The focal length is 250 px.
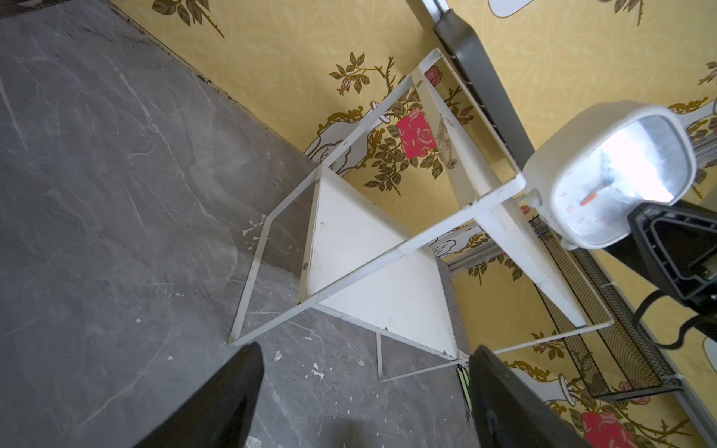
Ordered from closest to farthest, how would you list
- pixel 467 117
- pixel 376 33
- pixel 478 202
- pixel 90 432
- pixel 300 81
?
pixel 478 202 < pixel 90 432 < pixel 376 33 < pixel 300 81 < pixel 467 117

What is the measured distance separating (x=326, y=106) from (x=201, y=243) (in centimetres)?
38.9

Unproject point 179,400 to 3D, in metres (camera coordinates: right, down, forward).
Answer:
(-0.187, 0.178, 0.258)

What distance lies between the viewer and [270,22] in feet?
1.544

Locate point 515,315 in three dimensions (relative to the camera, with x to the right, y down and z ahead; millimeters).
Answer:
(505, 300, 815)

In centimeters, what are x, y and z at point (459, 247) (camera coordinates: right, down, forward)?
(38.7, 11.2, 97.6)

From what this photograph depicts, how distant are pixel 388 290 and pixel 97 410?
0.300 m

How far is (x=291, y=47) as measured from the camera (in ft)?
1.640

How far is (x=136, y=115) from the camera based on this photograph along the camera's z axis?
0.367 meters

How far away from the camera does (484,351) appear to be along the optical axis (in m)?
0.088

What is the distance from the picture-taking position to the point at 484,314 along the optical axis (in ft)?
2.890

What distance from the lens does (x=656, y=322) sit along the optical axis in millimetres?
600

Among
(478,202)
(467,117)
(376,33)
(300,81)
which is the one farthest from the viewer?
(467,117)

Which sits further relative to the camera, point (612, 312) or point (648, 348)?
point (612, 312)

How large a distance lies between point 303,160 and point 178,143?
0.269 meters

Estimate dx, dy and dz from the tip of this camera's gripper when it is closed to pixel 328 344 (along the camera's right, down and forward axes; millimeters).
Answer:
(-54, 150, 326)

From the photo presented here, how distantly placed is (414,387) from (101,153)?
2.082ft

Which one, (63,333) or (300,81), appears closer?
(63,333)

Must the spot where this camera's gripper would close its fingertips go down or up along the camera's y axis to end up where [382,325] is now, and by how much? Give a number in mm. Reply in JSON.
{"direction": "down", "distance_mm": 70}

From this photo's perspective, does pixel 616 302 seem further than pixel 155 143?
Yes

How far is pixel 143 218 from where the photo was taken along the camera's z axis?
312 millimetres

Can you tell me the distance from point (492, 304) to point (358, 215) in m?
0.746

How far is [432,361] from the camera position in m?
0.614

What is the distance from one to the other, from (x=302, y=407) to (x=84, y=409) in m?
0.222

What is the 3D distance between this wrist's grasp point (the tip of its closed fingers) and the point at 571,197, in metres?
0.187

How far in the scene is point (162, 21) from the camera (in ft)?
1.529

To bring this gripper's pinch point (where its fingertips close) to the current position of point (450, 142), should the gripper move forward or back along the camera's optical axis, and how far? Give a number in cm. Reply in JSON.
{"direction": "forward", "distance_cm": 9.0}
